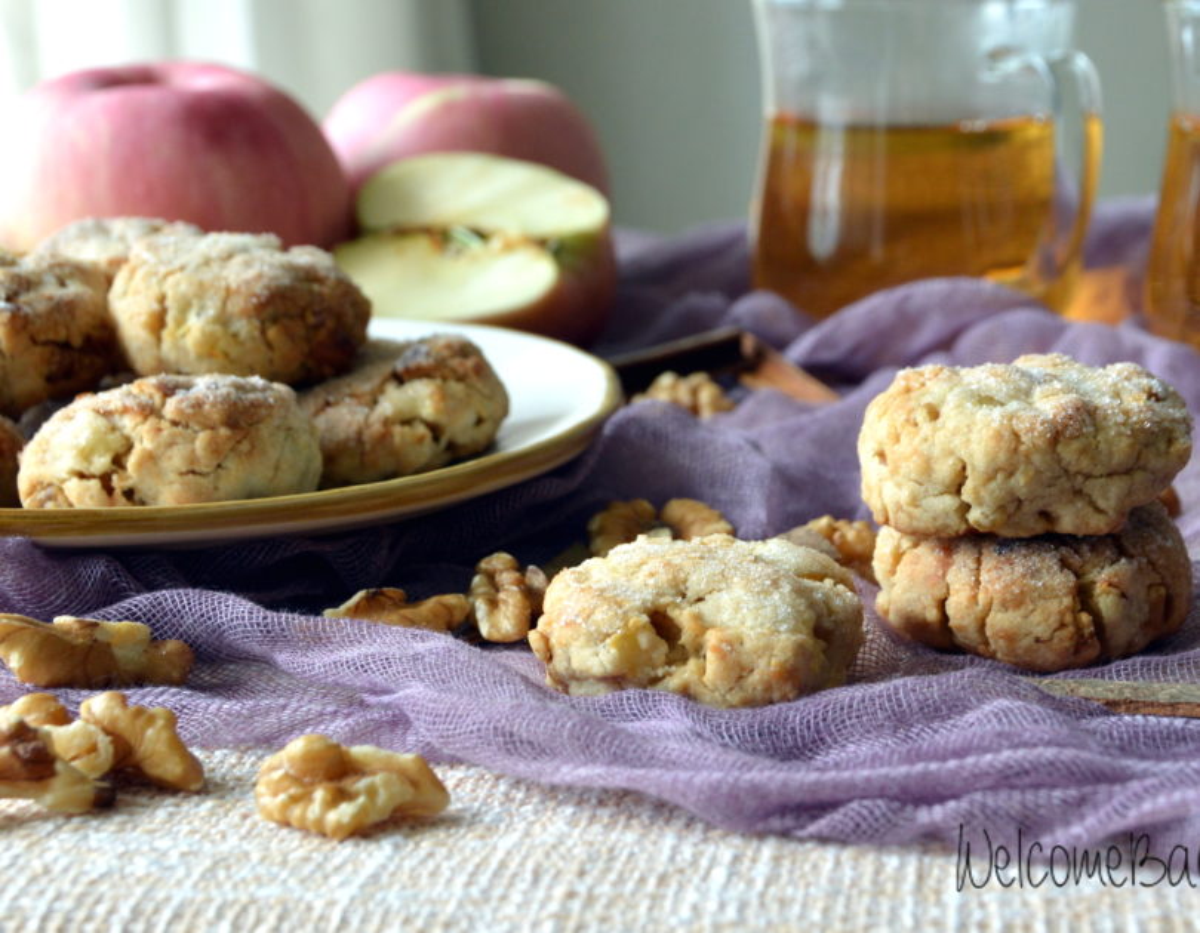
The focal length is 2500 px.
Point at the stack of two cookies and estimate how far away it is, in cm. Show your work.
Location: (1027, 508)
Edge pixels: (858, 446), (1190, 570)
Span in pixels = √((1190 − 858)² + (570 − 446)²) = 354 px
Physical span ≈ 5.7 cm
Depth = focal length × physical span ÷ span in pixels = 2500 × 5.7 ÷ 354 = 40.3 cm
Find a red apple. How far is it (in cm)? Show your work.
Location: (462, 125)
Edge pixels: (329, 116), (593, 134)
Span in pixels = √((593 − 329)² + (134 − 116)²) = 265 px
Physical span ≈ 7.6 cm
Depth = focal length × physical span ÷ span in pixels = 2500 × 7.6 ÷ 265 = 71.7 cm
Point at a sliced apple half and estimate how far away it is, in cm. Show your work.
Location: (483, 245)
Edge pixels: (359, 221), (614, 265)
Span in pixels = √((614 − 359)² + (265 − 221)²) = 259 px
Physical span ≈ 6.7 cm
Depth = focal length × physical span ÷ span in pixels = 2500 × 6.7 ÷ 259 = 64.7 cm
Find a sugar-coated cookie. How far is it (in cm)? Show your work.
Location: (701, 621)
Edge pixels: (529, 633), (861, 618)
Span in pixels = √((861 − 529)² + (633 − 618)²) = 332 px
Physical span ≈ 5.2 cm
Depth = focal length × physical span ÷ span in pixels = 2500 × 5.2 ÷ 332 = 39.2 cm
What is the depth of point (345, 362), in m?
0.47
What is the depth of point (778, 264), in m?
0.64
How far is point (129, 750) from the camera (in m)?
0.36
